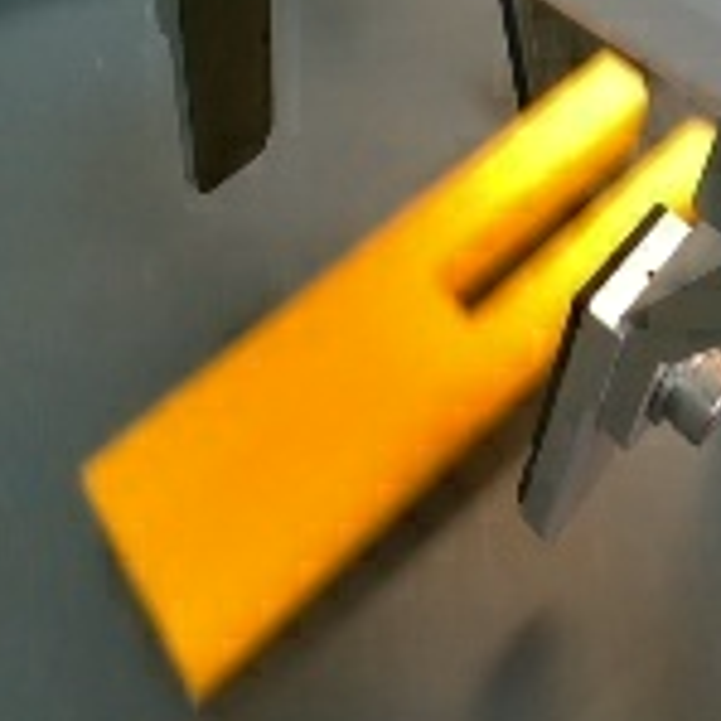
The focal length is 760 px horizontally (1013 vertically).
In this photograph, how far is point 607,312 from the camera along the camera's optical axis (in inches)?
4.00

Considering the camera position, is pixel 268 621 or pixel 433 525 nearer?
pixel 268 621

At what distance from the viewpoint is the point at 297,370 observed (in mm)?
149

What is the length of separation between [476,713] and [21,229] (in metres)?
0.144

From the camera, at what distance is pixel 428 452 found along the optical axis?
14.4 centimetres

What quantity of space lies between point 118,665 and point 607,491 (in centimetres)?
10.0

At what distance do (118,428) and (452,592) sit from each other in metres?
0.075

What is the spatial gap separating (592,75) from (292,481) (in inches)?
4.50

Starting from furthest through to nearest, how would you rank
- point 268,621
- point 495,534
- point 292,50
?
point 292,50 > point 495,534 > point 268,621

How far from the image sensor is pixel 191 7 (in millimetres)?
136

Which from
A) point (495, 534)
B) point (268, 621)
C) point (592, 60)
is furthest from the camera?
point (592, 60)

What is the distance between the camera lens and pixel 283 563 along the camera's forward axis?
13.0 cm

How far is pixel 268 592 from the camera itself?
5.06 inches

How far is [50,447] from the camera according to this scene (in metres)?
0.158

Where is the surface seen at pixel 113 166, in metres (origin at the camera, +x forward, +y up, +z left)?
(0.207, 0.039, 0.067)

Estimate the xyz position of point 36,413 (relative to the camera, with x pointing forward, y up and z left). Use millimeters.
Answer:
(163, -9, 71)

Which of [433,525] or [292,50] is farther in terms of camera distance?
[292,50]

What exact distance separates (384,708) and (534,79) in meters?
0.132

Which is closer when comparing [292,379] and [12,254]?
[292,379]

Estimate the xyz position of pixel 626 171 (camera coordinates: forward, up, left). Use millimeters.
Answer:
(203, 36, -69)

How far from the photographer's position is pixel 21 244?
190 mm

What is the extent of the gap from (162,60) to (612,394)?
0.576 ft

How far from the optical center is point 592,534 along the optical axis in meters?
0.152
